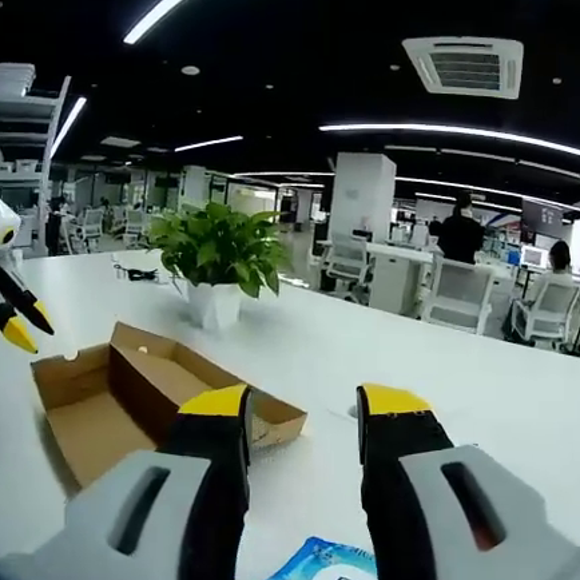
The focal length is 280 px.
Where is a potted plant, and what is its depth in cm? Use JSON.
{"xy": [226, 251], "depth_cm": 65.5}
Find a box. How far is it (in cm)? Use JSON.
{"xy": [112, 401], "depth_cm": 33.7}
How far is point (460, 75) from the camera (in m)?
1.723
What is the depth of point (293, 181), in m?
5.666
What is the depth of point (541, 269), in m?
2.242
